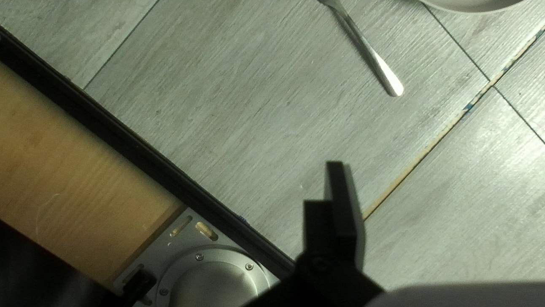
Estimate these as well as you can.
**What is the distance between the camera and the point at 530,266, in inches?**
21.6 inches

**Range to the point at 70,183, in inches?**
18.6 inches

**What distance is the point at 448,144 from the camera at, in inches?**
19.8 inches

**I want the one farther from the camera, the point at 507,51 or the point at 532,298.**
The point at 507,51

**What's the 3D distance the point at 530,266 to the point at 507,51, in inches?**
10.6 inches

